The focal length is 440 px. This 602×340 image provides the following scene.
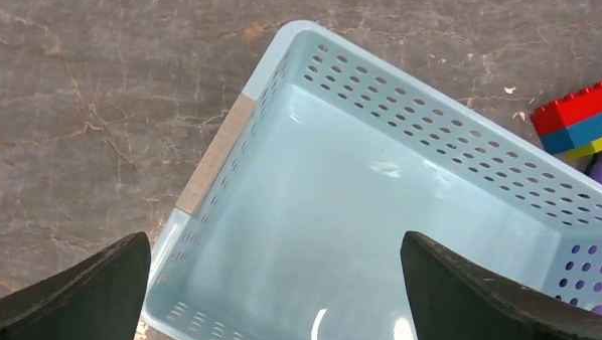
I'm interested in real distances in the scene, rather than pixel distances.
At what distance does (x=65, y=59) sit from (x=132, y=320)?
0.280m

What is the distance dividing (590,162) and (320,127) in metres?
0.244

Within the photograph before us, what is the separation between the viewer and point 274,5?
372 mm

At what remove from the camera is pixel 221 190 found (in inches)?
12.71

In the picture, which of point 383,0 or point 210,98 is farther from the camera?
point 383,0

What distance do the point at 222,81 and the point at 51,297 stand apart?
28.3 centimetres

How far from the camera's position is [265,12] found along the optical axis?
1.213 feet

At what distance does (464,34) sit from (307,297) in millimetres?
267

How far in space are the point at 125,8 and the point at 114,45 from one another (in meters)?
0.033

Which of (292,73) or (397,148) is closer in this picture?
(292,73)

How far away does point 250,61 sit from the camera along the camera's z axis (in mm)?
360

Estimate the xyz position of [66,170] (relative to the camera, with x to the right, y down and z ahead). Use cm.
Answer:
(-17.7, 0.0, 32.0)

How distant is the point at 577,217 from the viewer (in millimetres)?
337

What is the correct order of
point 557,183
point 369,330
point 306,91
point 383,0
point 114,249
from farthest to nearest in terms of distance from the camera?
point 383,0
point 306,91
point 369,330
point 557,183
point 114,249

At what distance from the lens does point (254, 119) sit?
0.294 meters

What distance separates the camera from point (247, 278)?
1.068 feet

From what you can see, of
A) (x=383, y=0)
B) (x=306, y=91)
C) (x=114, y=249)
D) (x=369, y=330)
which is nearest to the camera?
(x=114, y=249)

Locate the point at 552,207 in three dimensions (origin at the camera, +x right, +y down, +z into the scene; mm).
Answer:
(193, 29, 342)

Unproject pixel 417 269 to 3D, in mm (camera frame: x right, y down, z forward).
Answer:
(35, 30, 133)

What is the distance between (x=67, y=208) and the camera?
315mm

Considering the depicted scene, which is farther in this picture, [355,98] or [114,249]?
[355,98]

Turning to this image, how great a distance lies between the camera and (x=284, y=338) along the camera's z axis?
32.2cm

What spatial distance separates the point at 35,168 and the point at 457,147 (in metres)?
0.316
